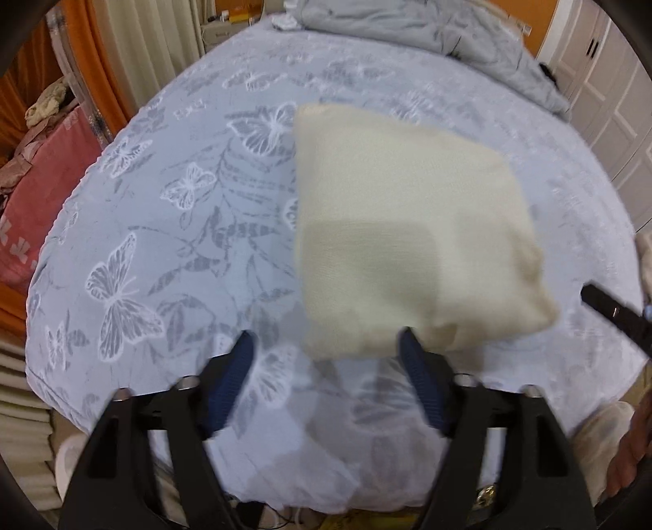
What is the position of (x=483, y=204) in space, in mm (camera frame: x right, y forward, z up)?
(146, 196, 57)

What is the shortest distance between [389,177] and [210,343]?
0.661ft

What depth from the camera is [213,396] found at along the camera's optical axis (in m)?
0.068

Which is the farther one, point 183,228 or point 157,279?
point 183,228

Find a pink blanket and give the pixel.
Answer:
(36,195)

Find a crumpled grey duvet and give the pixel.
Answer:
(428, 36)

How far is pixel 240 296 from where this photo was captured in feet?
0.684

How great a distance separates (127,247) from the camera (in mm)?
218

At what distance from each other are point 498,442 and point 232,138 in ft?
1.592

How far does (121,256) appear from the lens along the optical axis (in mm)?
214

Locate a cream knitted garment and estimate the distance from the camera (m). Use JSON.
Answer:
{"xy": [407, 228], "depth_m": 0.171}

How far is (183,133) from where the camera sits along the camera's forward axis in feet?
0.996

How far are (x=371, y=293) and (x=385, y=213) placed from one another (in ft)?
0.189

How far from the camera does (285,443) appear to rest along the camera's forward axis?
0.526 ft

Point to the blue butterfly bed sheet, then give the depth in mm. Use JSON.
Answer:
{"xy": [171, 212], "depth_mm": 240}

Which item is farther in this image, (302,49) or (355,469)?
(302,49)

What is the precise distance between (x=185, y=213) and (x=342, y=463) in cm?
28.6

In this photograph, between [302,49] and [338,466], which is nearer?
[338,466]

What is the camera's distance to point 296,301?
21.1 cm

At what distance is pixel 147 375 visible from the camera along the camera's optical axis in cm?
16.9

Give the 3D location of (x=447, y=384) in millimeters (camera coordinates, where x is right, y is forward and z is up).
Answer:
(42, 72, -41)
